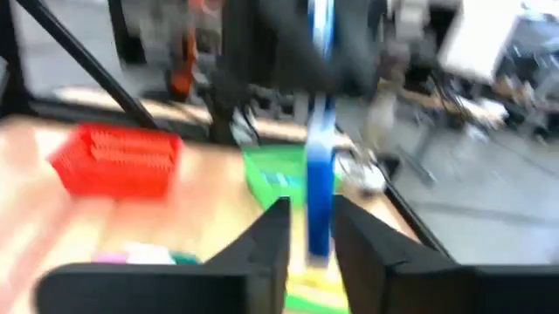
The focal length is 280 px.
Relative to my fingertips, how far to the side is the blue marker at (319, 242)? [centimeters] Answer in a sentence. -> Relative to the jaws, the side-to-side position of the blue marker at (319, 242) is 0.4 centimeters to the right.
The blue marker at (319, 242) — depth? [centimeters] Answer in a sentence. -> The blue marker at (319, 242) sits 10.6 centimeters from the camera.
